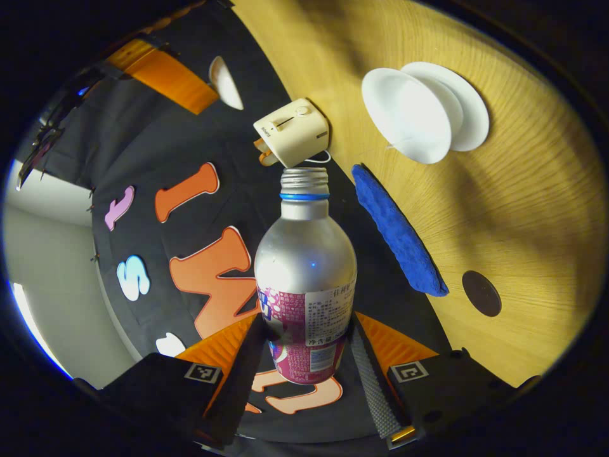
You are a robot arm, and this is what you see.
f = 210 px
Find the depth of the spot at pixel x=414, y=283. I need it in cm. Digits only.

42.0

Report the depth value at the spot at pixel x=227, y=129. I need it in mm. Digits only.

542

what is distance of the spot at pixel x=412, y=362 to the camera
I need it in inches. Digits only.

2.4

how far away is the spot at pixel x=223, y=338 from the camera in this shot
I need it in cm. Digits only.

9.3

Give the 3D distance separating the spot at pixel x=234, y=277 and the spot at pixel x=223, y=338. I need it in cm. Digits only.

48.5

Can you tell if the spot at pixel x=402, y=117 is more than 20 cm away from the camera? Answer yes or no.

No.

